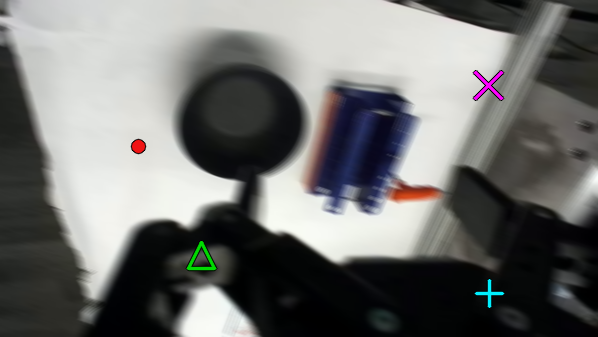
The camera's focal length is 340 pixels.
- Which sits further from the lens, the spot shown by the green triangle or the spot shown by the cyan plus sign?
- The spot shown by the green triangle
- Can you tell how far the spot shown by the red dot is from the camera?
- 0.541 metres
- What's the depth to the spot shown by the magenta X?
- 0.628 metres
